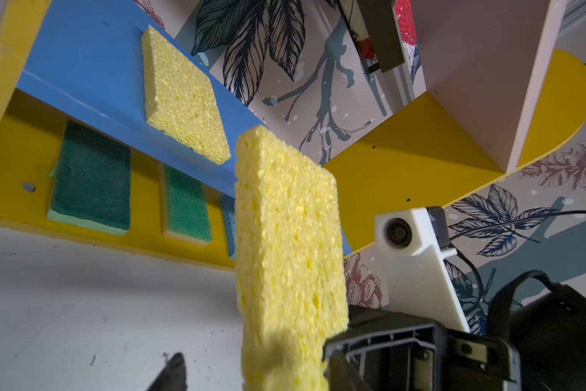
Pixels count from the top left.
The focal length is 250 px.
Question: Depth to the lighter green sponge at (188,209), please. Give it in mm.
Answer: Around 349 millimetres.

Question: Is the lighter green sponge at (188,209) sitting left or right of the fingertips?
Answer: Left.

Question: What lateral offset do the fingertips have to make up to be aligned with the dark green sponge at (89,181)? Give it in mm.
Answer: 169 millimetres left.

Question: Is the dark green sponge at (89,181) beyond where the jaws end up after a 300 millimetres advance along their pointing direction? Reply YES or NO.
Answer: NO.

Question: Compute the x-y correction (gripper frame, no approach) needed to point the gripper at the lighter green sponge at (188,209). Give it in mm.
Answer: 94 millimetres left, 59 millimetres down.

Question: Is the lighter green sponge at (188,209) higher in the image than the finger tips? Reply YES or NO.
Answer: YES.

